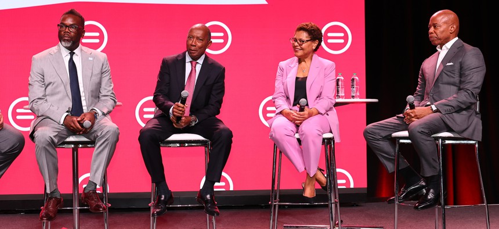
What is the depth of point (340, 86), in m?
4.902
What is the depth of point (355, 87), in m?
5.020
